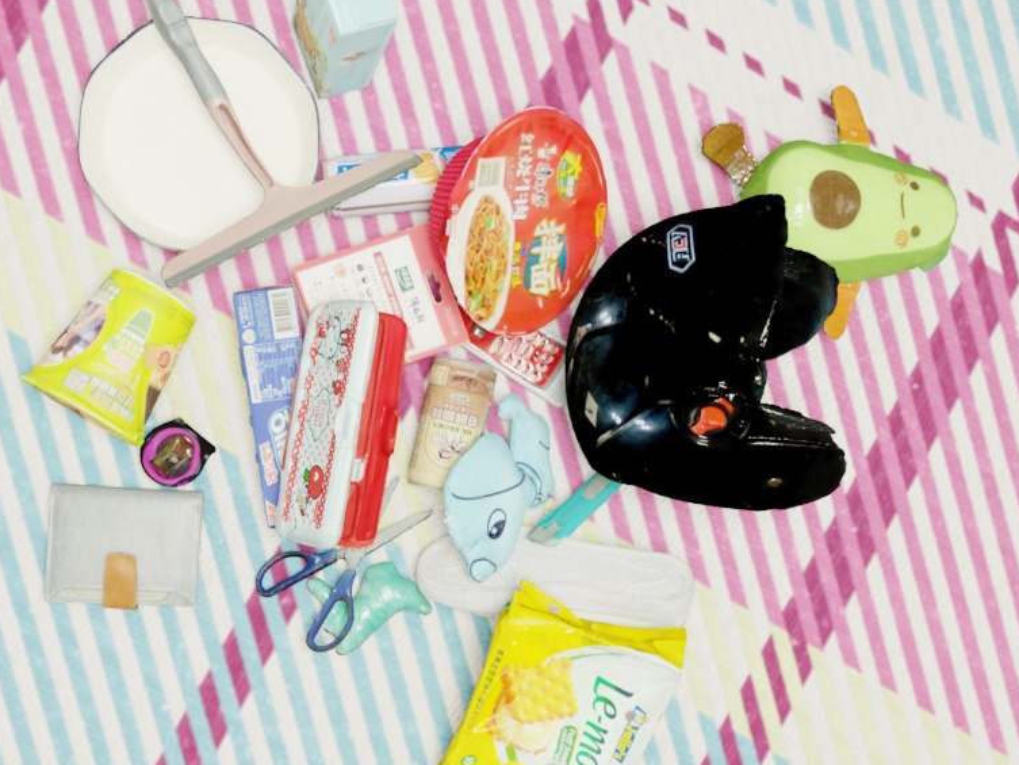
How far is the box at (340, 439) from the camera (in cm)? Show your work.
Edges: (360, 300), (321, 549)
Actual size ≈ 20.5 cm
Size in the image = √((360 - 321)² + (549 - 300)²) = 252 px
Focal length ≈ 1240 px
Distance from the camera = focal length × actual size / size in the image = 1240 × 20.5 / 252 = 100.9 cm
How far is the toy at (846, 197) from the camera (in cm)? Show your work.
Edges: (710, 128), (846, 329)
Actual size ≈ 21.7 cm
Size in the image = √((846 - 710)² + (329 - 128)²) = 243 px
Distance from the camera = focal length × actual size / size in the image = 1240 × 21.7 / 243 = 110.7 cm
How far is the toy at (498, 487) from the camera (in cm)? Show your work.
Edges: (545, 420), (456, 548)
Actual size ≈ 13.4 cm
Size in the image = √((545 - 456)² + (548 - 420)²) = 156 px
Distance from the camera = focal length × actual size / size in the image = 1240 × 13.4 / 156 = 106.5 cm
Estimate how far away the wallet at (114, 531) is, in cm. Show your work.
Edges: (47, 547), (199, 547)
Actual size ≈ 13.2 cm
Size in the image = 199 - 47 = 152 px
Distance from the camera = focal length × actual size / size in the image = 1240 × 13.2 / 152 = 107.7 cm
